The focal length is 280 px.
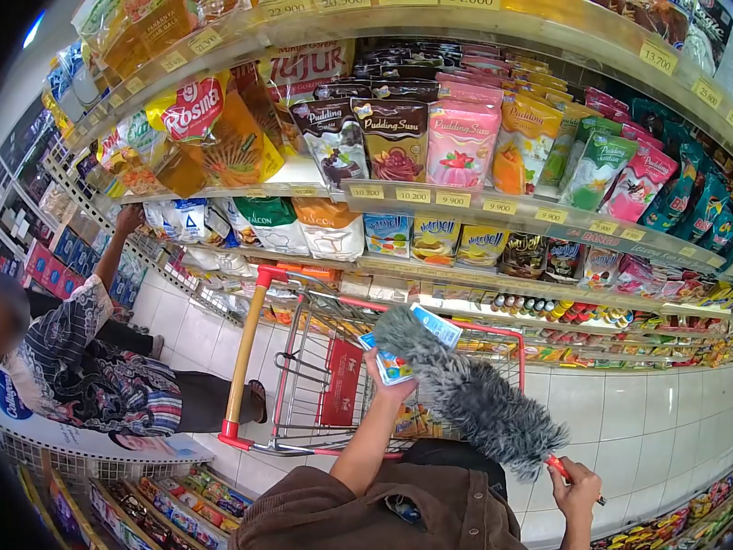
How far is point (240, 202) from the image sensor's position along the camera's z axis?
57.5 centimetres

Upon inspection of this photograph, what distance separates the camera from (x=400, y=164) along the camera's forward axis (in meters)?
0.367

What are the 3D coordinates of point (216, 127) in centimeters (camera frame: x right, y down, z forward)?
(-25.0, -23.4, 36.3)

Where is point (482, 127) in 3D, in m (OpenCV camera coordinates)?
(0.135, -0.178, 0.282)

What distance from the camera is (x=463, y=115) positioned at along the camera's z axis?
0.279 m

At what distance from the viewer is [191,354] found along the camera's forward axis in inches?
68.27

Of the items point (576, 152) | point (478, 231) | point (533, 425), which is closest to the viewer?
point (576, 152)

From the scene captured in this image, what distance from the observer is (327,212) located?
1.763 feet

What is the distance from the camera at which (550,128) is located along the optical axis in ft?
0.884

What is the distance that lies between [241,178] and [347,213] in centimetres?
22.1

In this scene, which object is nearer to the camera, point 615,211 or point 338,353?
point 615,211

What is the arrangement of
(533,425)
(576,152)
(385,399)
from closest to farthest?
(576,152), (533,425), (385,399)

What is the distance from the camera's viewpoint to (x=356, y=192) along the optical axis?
43.0 cm

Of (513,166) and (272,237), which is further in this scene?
(272,237)

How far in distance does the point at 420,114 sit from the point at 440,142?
0.050 meters

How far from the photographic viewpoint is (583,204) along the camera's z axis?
0.334m

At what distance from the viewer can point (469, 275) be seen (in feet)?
1.985

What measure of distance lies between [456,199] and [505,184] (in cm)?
9.0

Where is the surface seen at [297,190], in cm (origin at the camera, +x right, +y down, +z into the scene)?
(-12.7, -15.1, 48.3)

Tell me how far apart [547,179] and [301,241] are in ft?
1.741

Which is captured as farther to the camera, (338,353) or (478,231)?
(338,353)

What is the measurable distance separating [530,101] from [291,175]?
42.7 centimetres

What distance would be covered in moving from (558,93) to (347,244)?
0.504 metres
